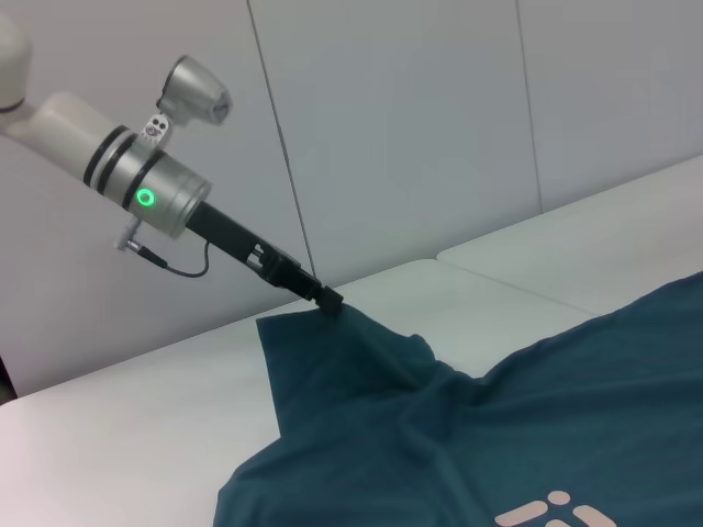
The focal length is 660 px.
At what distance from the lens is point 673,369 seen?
543 millimetres

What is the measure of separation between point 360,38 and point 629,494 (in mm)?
662

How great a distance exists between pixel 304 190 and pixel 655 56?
63.8 cm

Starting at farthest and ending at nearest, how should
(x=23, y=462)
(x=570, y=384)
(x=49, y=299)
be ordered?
(x=49, y=299), (x=23, y=462), (x=570, y=384)

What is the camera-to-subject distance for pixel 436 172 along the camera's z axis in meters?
0.971

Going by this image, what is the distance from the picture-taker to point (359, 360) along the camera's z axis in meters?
0.620

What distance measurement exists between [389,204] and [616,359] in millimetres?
448

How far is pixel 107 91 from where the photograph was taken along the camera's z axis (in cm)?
76.7

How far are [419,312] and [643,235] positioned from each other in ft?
1.038

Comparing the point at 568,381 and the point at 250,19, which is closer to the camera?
the point at 568,381

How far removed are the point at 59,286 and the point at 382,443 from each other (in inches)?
19.03

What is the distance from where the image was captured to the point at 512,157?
1020mm

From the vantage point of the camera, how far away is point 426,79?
0.933m

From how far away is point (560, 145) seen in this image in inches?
41.46

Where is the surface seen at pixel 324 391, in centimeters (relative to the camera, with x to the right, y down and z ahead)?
(-3.1, 11.7, 61.6)

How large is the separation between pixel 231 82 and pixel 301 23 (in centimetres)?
11.9

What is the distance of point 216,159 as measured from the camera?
0.836 m

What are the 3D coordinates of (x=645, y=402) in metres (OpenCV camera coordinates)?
(0.216, 0.104, 0.506)

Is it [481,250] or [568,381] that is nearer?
[568,381]

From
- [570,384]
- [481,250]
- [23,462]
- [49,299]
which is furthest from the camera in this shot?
[481,250]

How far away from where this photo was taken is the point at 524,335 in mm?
664

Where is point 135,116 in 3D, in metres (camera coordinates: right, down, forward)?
(-0.261, -0.174, 0.785)

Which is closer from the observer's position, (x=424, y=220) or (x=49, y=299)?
(x=49, y=299)
